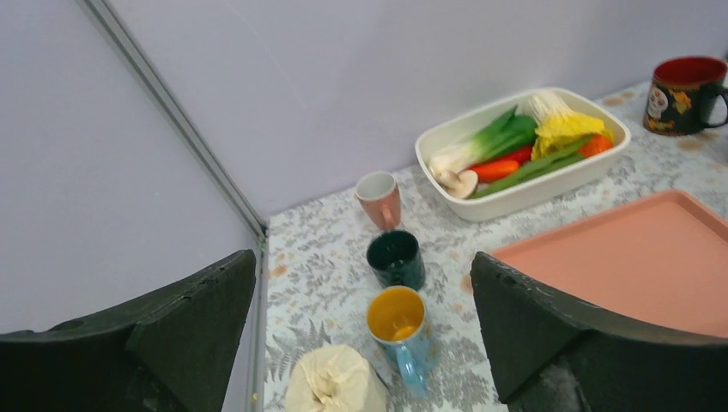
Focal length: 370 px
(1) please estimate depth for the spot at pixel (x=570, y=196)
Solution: about 0.682 m
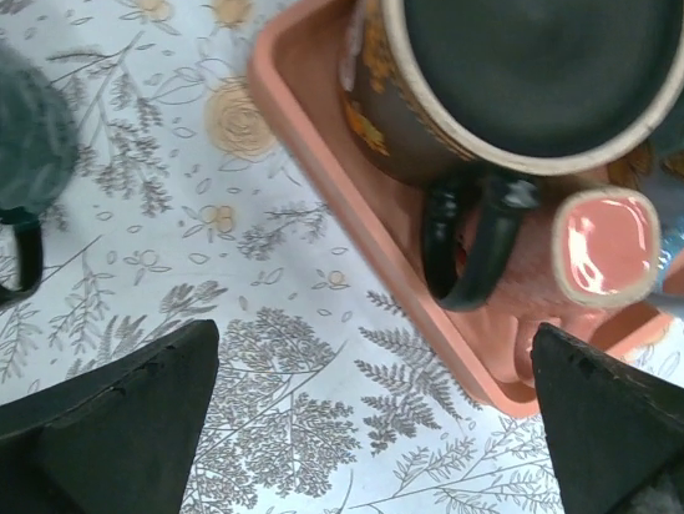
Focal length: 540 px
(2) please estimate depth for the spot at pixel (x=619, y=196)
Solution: about 0.185 m
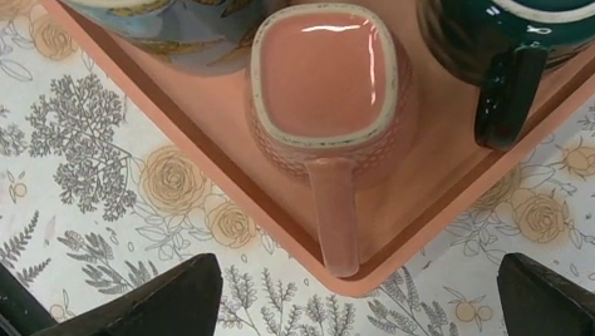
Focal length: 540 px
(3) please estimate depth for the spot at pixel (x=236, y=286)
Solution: about 0.310 m
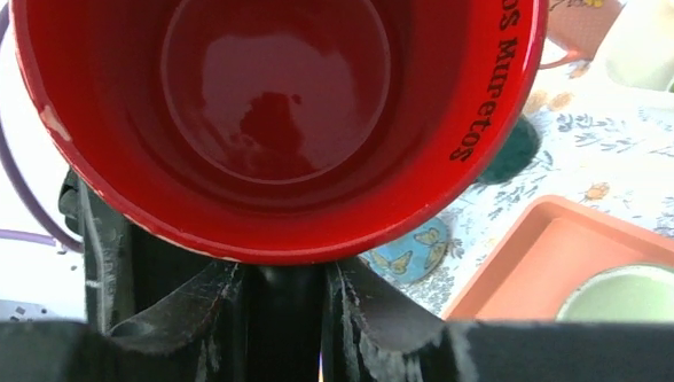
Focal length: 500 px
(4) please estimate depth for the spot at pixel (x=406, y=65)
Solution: about 0.146 m
